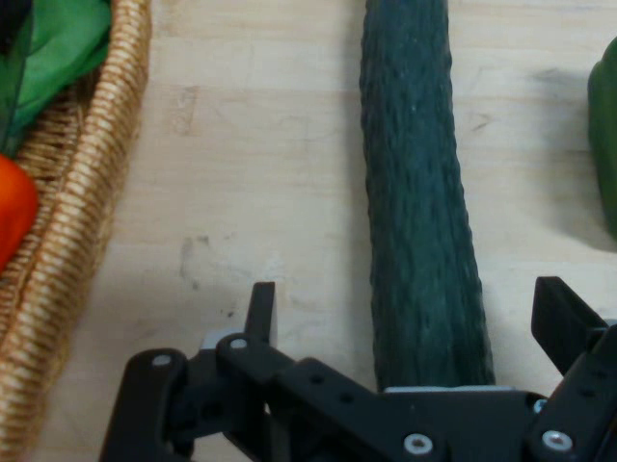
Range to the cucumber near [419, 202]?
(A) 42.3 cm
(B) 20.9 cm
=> (B) 20.9 cm
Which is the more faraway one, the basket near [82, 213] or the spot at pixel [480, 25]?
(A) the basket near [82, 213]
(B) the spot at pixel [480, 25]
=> (B) the spot at pixel [480, 25]
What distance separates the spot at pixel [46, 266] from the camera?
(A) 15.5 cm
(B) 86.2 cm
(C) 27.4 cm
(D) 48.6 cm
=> (A) 15.5 cm
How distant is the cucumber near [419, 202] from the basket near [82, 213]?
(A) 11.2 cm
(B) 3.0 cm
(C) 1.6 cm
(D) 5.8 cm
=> (A) 11.2 cm
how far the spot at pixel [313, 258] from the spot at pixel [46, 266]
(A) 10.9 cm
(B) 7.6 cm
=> (A) 10.9 cm
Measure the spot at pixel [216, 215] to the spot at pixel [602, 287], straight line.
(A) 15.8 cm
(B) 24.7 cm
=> (A) 15.8 cm
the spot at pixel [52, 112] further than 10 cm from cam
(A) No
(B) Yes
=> (B) Yes
